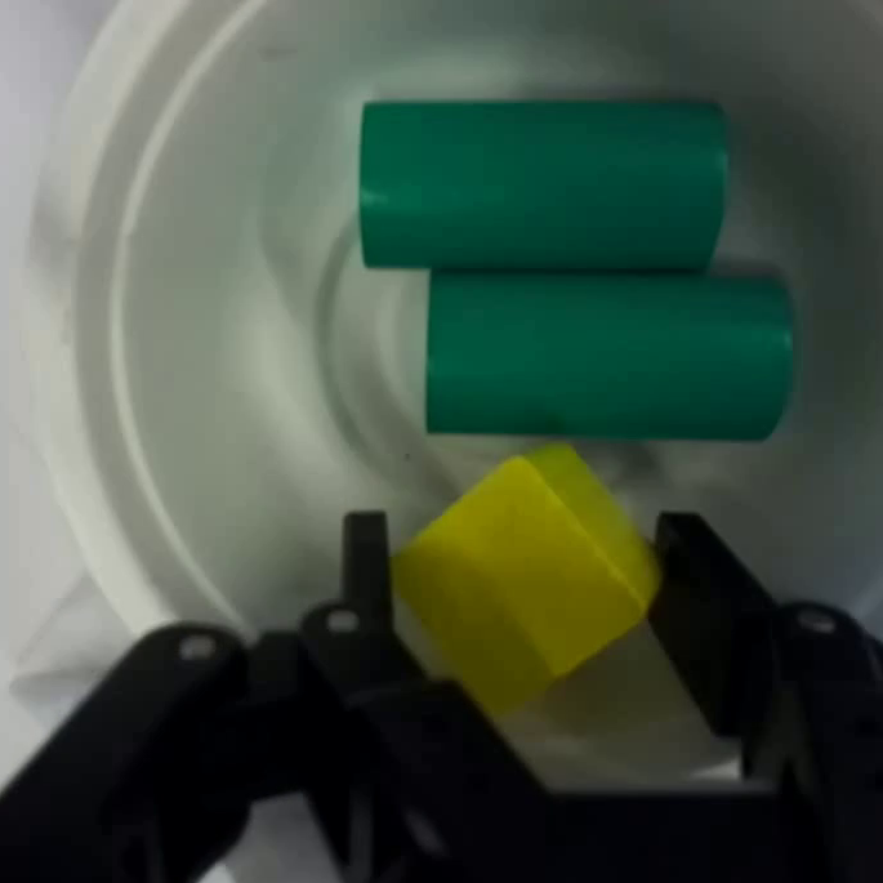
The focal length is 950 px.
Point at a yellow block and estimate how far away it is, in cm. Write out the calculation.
Location: (533, 579)
Edge pixels: (430, 648), (621, 506)
Size in the image = sqrt((621 - 430)^2 + (648 - 506)^2) = 238 px
True size: about 4.0 cm
Distance from the camera = focal length * true size / size in the image = 950 * 4.0 / 238 = 16.0 cm
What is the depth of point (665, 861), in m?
0.086
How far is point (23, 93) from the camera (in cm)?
19.3
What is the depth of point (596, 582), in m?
0.146
